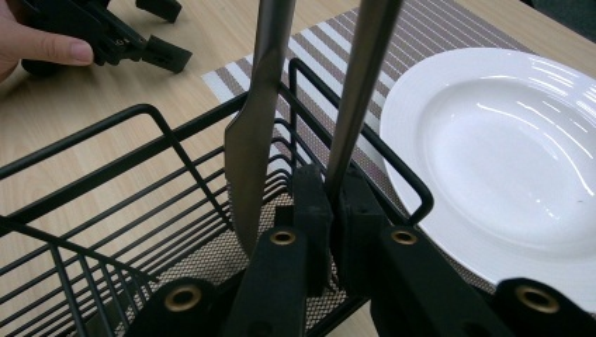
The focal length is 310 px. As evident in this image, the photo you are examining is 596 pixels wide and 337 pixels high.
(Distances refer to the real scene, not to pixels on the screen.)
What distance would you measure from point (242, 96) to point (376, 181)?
0.16 metres

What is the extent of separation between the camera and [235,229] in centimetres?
15.6

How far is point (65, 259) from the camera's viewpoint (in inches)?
8.22

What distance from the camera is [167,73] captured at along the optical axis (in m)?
0.30

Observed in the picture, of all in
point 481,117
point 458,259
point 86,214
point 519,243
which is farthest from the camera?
point 481,117

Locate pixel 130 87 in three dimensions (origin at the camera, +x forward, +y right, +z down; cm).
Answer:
(28.8, -15.8, -7.6)

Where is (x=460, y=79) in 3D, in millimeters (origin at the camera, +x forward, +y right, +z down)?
(259, 139, -76)

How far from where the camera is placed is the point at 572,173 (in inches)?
9.33

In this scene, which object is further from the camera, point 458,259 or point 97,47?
point 97,47

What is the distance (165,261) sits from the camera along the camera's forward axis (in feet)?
0.67

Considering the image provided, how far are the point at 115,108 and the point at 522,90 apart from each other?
0.36 meters

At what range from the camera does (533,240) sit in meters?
0.21

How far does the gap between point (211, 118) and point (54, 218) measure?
0.20m

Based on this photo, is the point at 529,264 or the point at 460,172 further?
the point at 460,172

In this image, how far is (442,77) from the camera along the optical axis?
0.842 feet

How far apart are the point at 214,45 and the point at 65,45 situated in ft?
0.43

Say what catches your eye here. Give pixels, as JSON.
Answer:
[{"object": "slim metal utensil handle", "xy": [361, 77]}, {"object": "black wire caddy", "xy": [106, 211]}]

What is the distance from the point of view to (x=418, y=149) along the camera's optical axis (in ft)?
0.76
